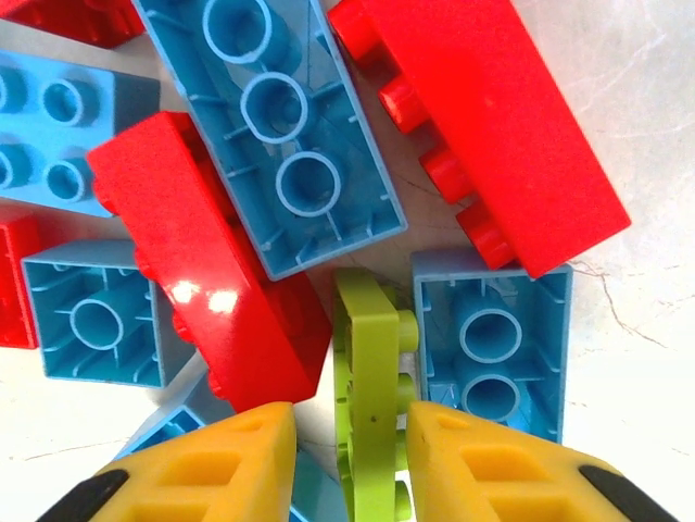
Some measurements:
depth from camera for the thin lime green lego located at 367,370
About 8.3 cm.
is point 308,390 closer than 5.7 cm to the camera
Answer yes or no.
No.
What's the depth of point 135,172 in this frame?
About 7.9 cm.
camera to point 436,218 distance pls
About 10.7 cm.
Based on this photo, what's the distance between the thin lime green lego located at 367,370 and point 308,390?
About 1.6 cm.
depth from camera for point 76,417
About 13.9 cm.
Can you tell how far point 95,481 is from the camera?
About 6.1 cm.
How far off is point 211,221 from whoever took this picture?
About 8.1 cm.
